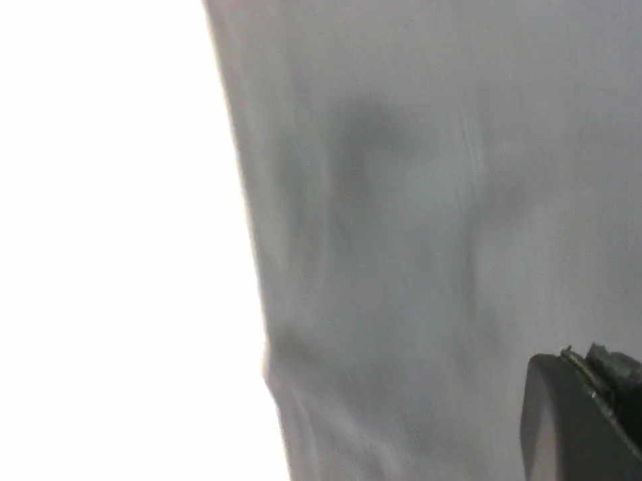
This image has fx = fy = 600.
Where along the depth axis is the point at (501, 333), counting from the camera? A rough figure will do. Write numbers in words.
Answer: Two hundred millimetres
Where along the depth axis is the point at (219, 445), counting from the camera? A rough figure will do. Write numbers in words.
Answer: Two hundred six millimetres
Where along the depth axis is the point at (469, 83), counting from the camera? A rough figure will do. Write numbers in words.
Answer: One hundred eighty-six millimetres
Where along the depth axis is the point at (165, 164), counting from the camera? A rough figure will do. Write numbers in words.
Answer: One hundred ninety millimetres
